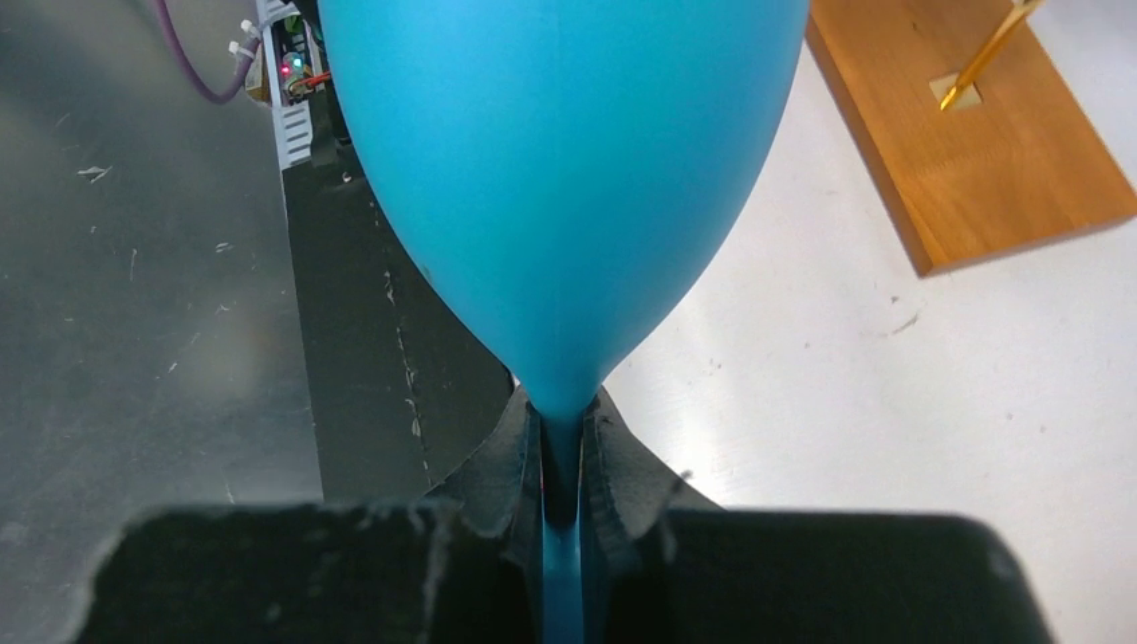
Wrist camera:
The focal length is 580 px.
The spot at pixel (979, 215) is 0.020 m above the table.
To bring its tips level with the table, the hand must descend 0.198 m.
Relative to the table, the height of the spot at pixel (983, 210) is 0.021 m.
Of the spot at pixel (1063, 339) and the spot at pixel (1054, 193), the spot at pixel (1063, 339) is lower.
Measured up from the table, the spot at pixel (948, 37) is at 0.020 m.
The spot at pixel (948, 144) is 0.020 m above the table.
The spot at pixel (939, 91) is 0.020 m above the table.
